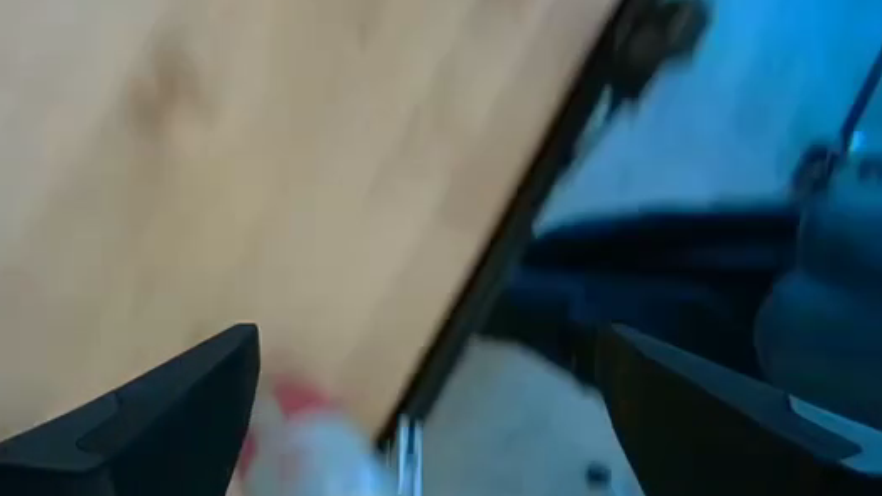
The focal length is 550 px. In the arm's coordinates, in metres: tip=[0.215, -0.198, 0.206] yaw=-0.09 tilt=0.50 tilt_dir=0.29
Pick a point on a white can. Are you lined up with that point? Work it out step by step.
White can: pixel (320, 488)
Going straight down, the gripper lands at: (219, 228)
Gap right in the image ≈ 0.017 m
Gap up in the image ≈ -0.104 m
Image right, in the arm's axes = (cos(yaw), sin(yaw)) = (cos(-0.09), sin(-0.09)) = (0.996, -0.090)
Image up, in the arm's axes = (-sin(yaw), cos(yaw)) = (0.090, 0.996)
Move = gap right × image right + gap up × image up = 0.017 × (0.996, -0.090) + (-0.104) × (0.090, 0.996) = (0.008, -0.105) m
New position = tip + move = (0.215, -0.198) + (0.008, -0.105) = (0.223, -0.303) m
Distance to move = √(0.008² + (-0.105)²) = 0.105 m
Lined up (within 0.02 m)? 0.105 ≥ 0.02, so no
